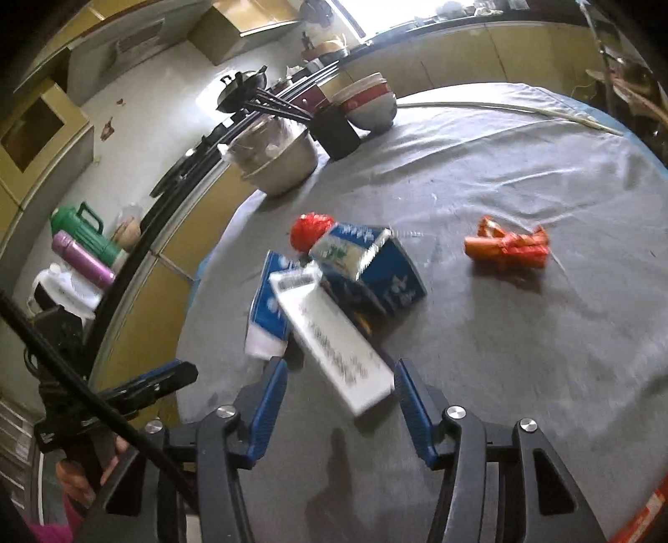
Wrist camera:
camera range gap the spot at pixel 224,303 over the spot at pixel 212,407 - 11.1 cm
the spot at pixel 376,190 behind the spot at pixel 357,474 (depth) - 17.2 cm
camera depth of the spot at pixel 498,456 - 6.3 cm
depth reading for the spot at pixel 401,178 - 30.8 cm
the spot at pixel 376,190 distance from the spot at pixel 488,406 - 28.7 cm
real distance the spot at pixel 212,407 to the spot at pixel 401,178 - 37.9 cm
